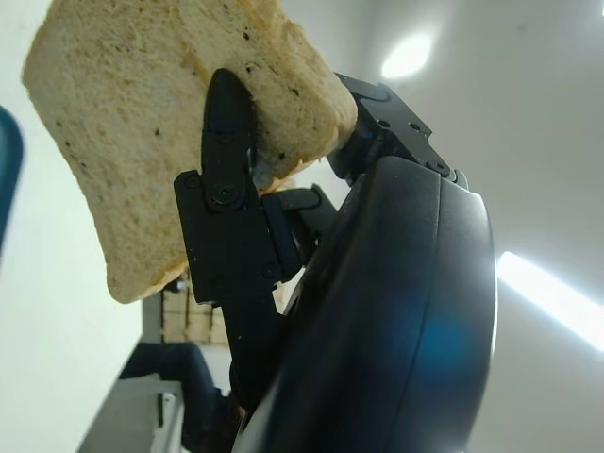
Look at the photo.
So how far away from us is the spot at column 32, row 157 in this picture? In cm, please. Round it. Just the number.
27
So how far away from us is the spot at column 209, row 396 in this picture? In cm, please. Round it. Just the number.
136
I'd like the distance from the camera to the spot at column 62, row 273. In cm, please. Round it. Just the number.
34
